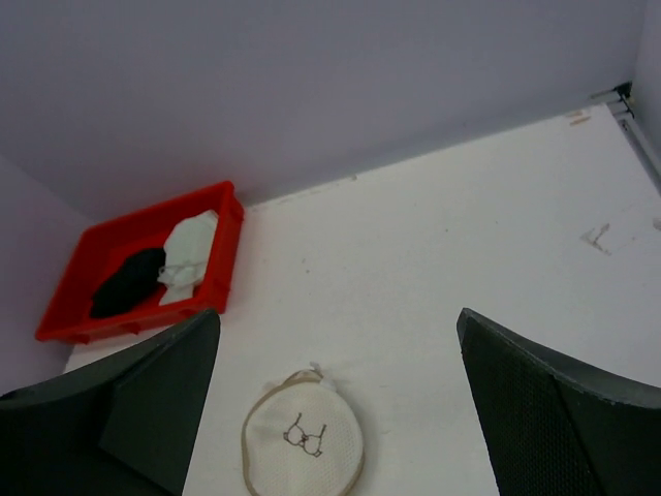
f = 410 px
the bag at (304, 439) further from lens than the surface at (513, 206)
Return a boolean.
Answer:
False
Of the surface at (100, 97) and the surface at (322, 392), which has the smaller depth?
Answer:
The surface at (322, 392)
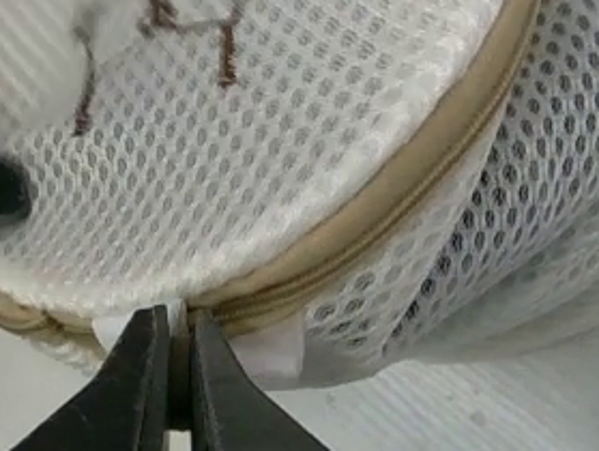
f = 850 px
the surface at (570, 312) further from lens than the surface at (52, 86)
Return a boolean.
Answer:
True
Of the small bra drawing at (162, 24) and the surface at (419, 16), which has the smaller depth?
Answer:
The surface at (419, 16)
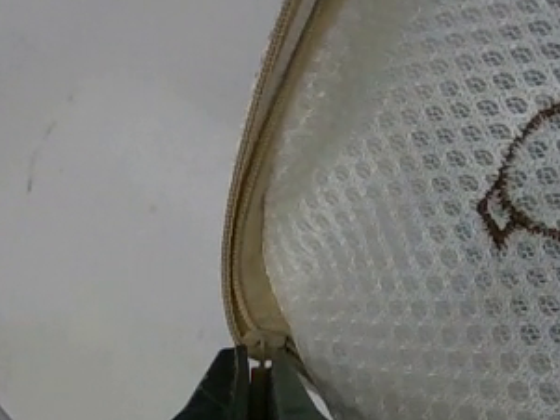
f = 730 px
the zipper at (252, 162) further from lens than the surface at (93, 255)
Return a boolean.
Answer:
False
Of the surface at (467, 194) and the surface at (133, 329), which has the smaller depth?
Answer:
The surface at (467, 194)
